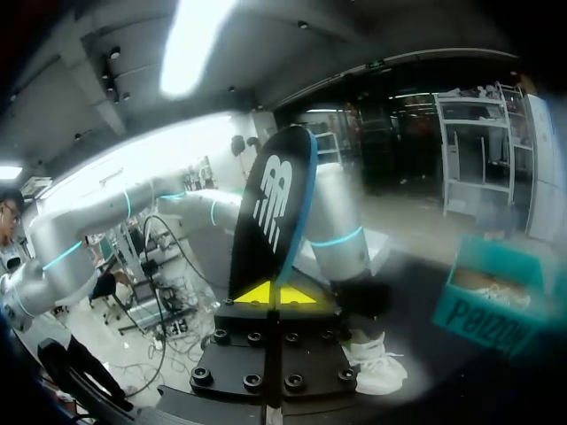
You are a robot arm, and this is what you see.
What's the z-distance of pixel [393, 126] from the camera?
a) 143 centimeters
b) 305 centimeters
b
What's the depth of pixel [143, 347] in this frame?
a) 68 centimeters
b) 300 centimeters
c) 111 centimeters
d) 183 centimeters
c
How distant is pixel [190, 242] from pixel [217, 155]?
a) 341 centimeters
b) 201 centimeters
a
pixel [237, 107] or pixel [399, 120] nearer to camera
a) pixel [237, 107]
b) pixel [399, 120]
b
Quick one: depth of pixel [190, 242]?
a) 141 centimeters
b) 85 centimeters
a
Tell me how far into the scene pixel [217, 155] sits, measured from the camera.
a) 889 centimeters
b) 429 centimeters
b
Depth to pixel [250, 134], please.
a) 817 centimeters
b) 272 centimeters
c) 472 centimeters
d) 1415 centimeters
c
